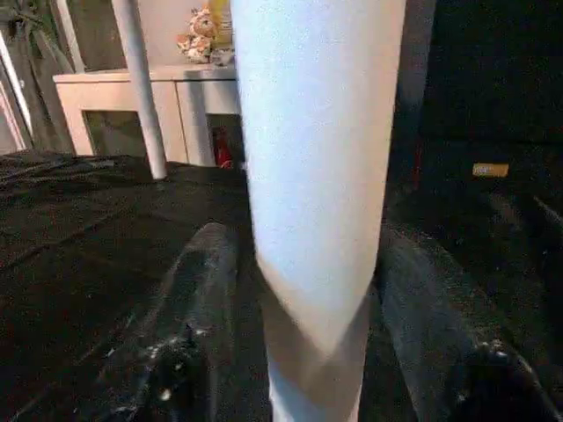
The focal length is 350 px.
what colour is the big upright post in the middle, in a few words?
white
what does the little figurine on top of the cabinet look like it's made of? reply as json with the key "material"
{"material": "ceramic"}
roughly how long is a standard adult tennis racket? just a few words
about 27 inches (69 cm)
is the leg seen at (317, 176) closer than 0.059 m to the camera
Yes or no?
No.
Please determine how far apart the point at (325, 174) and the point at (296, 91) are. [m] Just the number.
0.019
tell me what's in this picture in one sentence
a thick upright post stands close to the camera between two gripper fingers, with a thinner pole, a cabinet with a figurine on it and a plant in the background.
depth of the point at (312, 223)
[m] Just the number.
0.085
